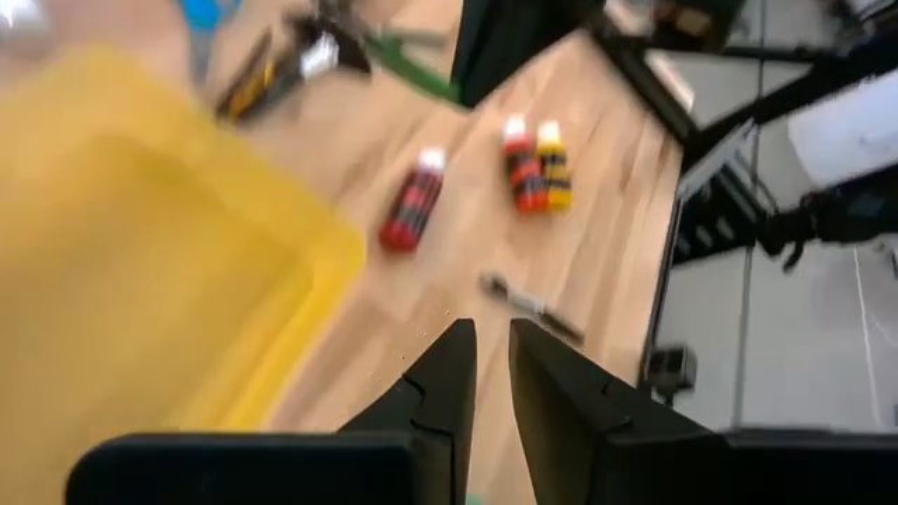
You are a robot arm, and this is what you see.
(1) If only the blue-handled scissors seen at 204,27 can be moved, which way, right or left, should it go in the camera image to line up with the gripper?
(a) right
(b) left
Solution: (a)
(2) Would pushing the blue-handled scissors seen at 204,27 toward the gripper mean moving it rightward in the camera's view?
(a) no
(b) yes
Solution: (b)
